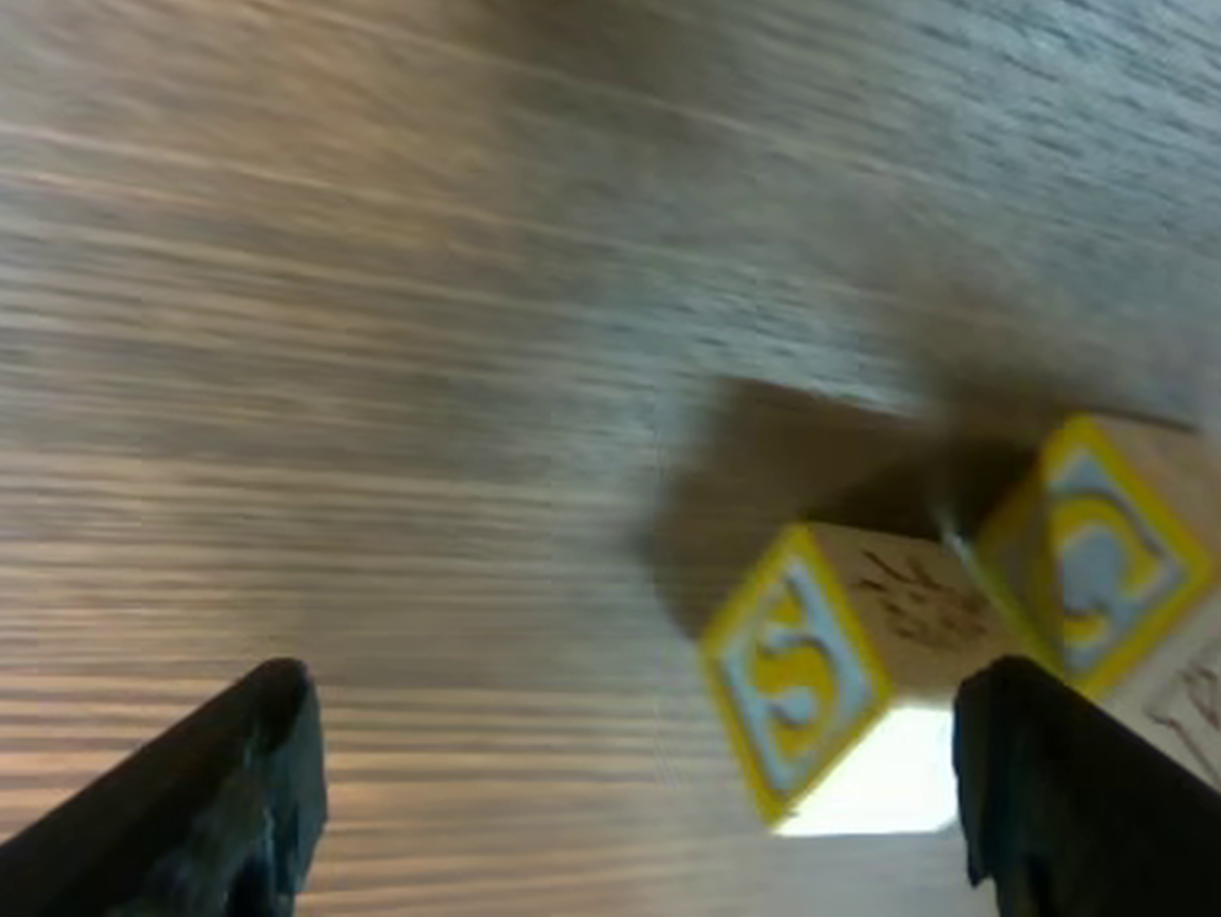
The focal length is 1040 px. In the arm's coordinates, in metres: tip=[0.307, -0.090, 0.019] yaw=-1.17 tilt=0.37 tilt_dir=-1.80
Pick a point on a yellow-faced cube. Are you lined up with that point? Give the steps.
Yellow-faced cube: at (857, 626)
Spot straight below the gripper: (565, 466)
Gap right in the picture ≈ 0.031 m
Gap up in the picture ≈ -0.019 m
Picture right, in the arm's axes = (cos(yaw), sin(yaw)) = (cos(-1.17), sin(-1.17)) = (0.390, -0.921)
Picture up, in the arm's axes = (-sin(yaw), cos(yaw)) = (0.921, 0.390)
Move = gap right × picture right + gap up × picture up = 0.031 × (0.390, -0.921) + (-0.019) × (0.921, 0.390) = (-0.005, -0.036) m
Goal = tip + move = (0.307, -0.090) + (-0.005, -0.036) = (0.302, -0.126) m
Length of the move = √((-0.005)² + (-0.036)²) = 0.036 m
Lined up (within 0.02 m)? 0.036 ≥ 0.02, so no
